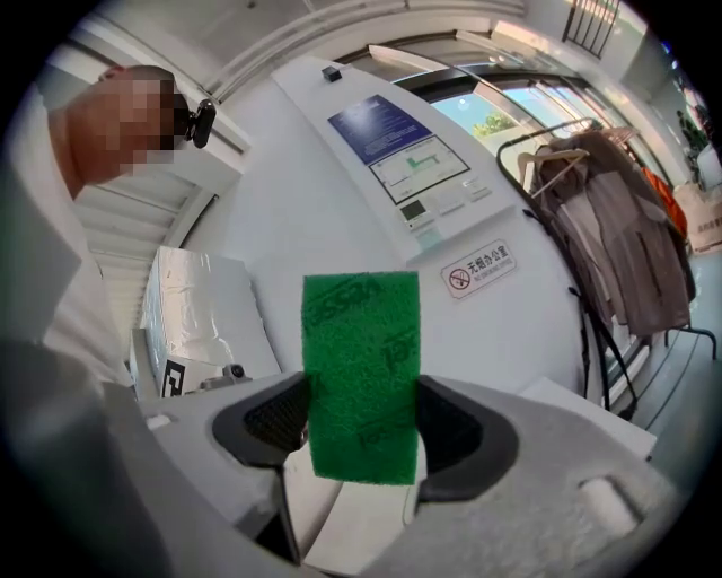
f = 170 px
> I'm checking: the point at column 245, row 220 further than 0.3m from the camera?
Yes
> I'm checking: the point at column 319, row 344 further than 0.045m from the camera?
Yes
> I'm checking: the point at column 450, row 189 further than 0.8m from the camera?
No
